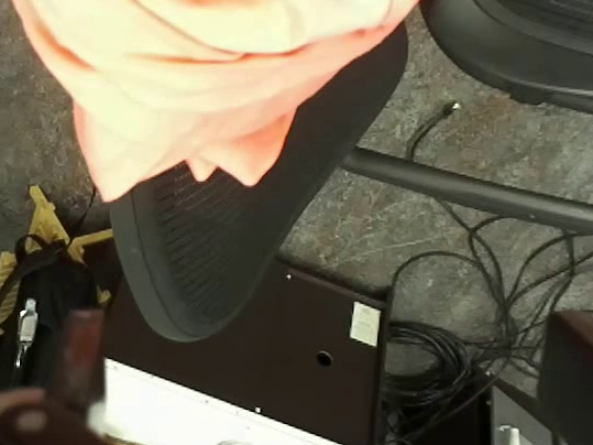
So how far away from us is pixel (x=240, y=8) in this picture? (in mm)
Approx. 312 millimetres

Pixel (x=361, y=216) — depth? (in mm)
Approx. 1908 millimetres

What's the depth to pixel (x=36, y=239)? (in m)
Approx. 1.818 metres

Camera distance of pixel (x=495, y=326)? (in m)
Approx. 2.115 metres

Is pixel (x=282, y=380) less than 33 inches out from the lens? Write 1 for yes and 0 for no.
0

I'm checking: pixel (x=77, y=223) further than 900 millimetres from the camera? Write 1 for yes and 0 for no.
1

